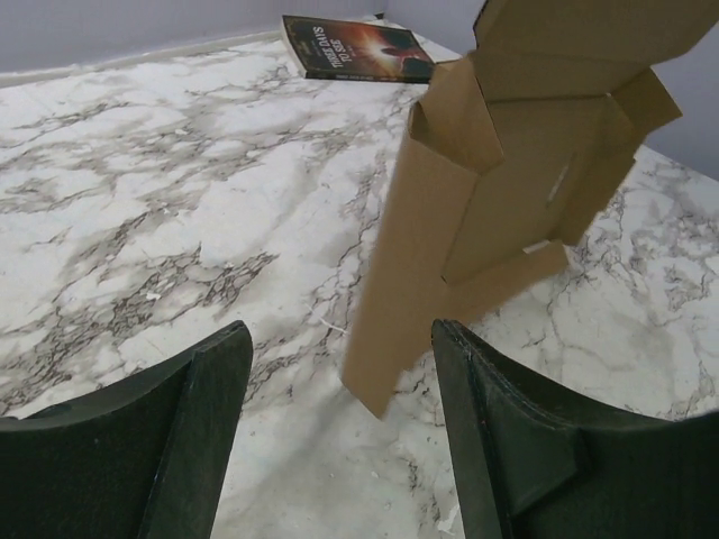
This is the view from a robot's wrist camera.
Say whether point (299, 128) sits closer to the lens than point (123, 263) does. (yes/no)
No

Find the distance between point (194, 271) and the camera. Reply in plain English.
It's about 30.9cm away.

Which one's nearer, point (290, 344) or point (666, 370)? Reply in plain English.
Point (290, 344).

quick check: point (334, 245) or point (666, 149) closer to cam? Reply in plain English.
Going with point (334, 245).

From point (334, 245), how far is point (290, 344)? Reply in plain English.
It's about 10.1cm.

